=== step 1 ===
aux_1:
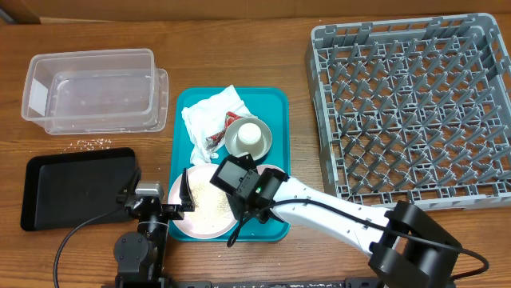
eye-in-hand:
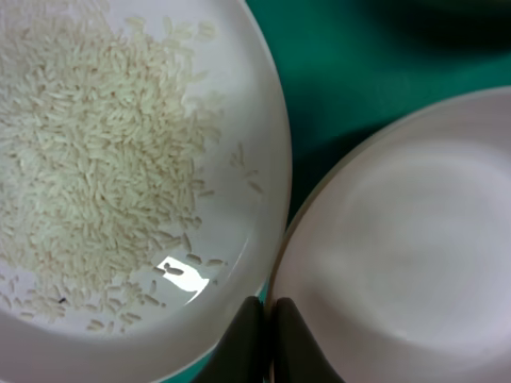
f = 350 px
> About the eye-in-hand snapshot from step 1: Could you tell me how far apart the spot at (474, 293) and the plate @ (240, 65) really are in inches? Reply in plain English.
About 4.5 in, straight-line.
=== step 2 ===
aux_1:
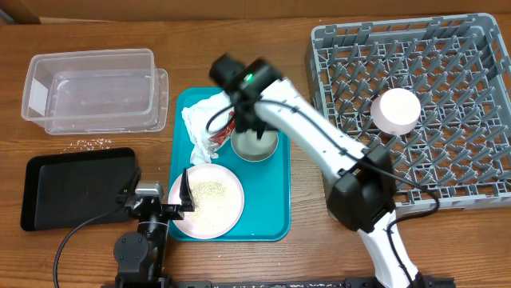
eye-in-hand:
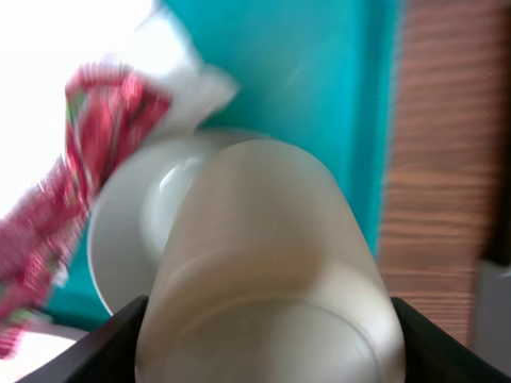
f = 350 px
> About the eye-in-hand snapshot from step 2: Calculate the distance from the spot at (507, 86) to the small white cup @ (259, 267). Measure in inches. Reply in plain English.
About 8.2 in.
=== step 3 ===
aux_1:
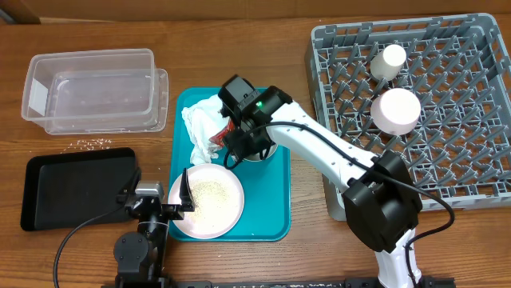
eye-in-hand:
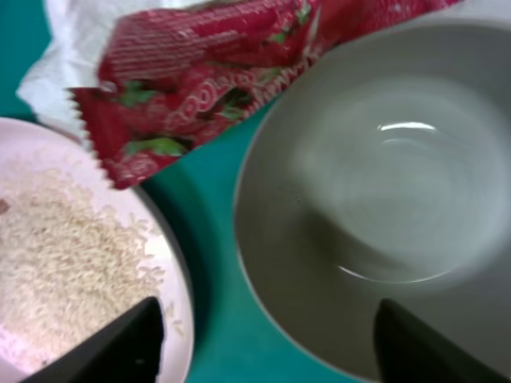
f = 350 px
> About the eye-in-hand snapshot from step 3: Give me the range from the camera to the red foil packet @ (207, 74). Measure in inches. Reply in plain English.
Depth: 4.0 in.
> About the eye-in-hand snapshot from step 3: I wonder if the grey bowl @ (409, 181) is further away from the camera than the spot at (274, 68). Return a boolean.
True
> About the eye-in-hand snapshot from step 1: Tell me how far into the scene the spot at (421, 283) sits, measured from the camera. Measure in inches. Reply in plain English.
4.7 in.
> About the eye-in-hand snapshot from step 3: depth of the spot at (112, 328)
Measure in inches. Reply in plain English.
It's 2.9 in away.
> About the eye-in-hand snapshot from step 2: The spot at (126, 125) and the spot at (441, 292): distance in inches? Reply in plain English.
roughly 8.8 in
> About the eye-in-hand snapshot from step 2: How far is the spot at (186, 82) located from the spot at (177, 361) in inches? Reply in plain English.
Close to 5.6 in.
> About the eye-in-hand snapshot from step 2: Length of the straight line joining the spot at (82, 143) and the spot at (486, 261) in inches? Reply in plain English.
Roughly 9.8 in.
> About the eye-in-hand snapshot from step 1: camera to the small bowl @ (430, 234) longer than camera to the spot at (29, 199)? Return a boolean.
False
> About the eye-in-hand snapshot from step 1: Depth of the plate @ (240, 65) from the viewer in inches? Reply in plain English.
It's 4.9 in away.
